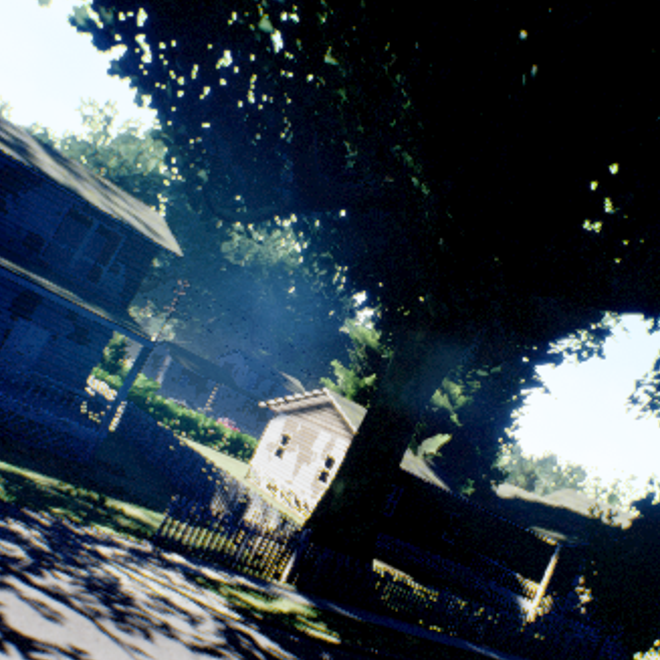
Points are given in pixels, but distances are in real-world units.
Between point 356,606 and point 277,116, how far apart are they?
43.8 feet

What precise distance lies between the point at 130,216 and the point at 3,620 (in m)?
19.7

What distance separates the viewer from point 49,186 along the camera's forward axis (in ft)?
79.9

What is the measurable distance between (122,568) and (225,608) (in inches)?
87.1

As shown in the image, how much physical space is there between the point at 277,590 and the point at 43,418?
9.36m

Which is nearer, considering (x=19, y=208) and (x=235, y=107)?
(x=235, y=107)

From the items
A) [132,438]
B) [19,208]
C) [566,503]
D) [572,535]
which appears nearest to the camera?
[19,208]

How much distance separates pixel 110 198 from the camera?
26.8m

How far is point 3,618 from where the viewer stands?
864 centimetres

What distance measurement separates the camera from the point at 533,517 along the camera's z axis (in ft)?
116

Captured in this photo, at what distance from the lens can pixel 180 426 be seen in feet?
158

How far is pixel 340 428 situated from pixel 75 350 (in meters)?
14.3

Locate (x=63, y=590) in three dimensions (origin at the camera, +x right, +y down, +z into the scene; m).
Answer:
(-4.21, 4.17, 10.39)

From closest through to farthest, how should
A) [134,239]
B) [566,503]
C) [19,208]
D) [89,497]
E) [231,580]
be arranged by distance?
[231,580] → [89,497] → [19,208] → [134,239] → [566,503]

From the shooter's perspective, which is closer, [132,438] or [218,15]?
[218,15]

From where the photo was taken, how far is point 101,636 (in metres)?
9.36

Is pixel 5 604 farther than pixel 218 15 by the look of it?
No

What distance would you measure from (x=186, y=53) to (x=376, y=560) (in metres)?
23.7

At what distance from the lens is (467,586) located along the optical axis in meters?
35.4

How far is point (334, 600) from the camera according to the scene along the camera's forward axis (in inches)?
698

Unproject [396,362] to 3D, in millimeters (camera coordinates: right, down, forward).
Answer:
(2176, 1075, 20501)

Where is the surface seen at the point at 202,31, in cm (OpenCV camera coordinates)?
(-263, -626, 1410)

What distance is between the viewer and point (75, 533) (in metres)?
13.5
